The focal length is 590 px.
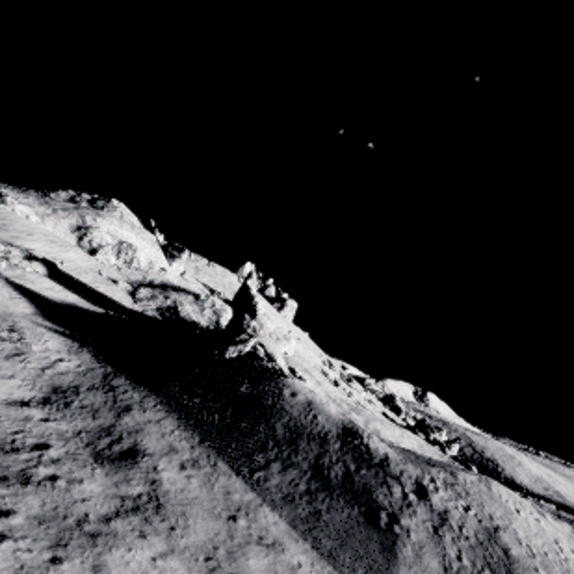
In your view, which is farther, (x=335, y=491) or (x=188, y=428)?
(x=188, y=428)

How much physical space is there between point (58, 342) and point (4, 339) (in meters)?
2.44

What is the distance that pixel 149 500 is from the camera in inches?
532

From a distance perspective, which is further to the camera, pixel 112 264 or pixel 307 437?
pixel 112 264

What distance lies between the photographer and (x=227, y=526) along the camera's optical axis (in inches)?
542

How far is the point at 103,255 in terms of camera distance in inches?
1608

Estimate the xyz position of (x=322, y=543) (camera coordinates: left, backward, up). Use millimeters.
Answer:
(-615, -15033, -5742)

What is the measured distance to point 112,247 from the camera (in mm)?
42405

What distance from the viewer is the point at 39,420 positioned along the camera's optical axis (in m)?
15.2

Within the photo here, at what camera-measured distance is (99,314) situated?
2855 centimetres

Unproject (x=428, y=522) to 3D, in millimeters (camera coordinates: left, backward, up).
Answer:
(-3417, -17453, -5949)

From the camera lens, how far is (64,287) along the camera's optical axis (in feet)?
101

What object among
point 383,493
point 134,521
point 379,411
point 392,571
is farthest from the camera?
point 379,411

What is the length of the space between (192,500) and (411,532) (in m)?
5.72

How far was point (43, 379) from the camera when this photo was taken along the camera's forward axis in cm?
1835

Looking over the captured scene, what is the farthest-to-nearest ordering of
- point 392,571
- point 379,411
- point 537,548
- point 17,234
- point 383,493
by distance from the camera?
point 379,411 > point 17,234 > point 537,548 > point 383,493 > point 392,571

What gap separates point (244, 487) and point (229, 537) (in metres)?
3.09

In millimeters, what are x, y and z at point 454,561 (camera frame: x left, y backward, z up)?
(-3742, -16303, -6385)

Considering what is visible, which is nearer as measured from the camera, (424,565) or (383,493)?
(424,565)

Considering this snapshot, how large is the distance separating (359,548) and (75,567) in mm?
7612

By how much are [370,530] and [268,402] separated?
6.63 metres

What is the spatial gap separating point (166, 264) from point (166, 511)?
35.8 m

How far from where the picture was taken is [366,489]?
1812 cm
